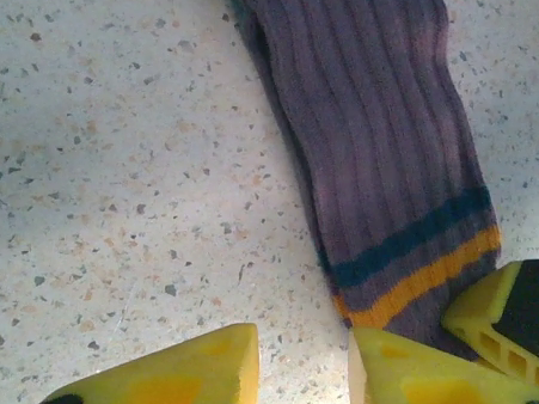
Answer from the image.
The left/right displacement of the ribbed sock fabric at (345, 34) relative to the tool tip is 1.5 centimetres to the right.
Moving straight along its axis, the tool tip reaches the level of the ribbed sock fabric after 11.2 centimetres.
